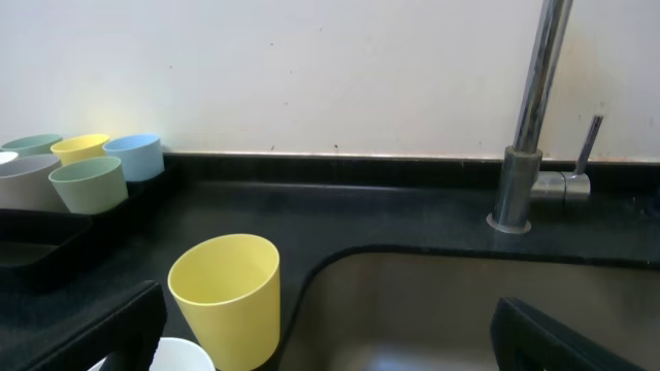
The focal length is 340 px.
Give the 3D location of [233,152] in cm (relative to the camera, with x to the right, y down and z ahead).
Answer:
(-15.6, -6.1, 55.7)

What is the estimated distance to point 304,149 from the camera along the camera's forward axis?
21.08 inches

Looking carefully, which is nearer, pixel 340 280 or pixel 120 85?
pixel 340 280

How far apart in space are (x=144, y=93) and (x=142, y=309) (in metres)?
0.55

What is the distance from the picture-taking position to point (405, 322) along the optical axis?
1.004 feet

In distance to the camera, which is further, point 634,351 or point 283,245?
point 283,245

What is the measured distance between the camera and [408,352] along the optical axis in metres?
0.28

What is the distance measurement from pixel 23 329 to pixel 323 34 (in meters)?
0.46

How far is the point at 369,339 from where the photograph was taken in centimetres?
29.1

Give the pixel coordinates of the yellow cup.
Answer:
[228, 294]

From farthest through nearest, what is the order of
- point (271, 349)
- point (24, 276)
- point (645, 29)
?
point (645, 29)
point (24, 276)
point (271, 349)

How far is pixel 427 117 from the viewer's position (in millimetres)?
483

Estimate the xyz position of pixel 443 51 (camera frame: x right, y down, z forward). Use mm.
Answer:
(152, -181, 441)

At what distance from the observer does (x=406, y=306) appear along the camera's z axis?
32.1 cm

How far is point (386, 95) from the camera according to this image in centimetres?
47.9

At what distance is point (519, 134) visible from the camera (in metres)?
0.37

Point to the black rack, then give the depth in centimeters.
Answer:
(41,232), 41.8 centimeters

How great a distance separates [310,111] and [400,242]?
236mm

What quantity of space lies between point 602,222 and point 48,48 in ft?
2.71
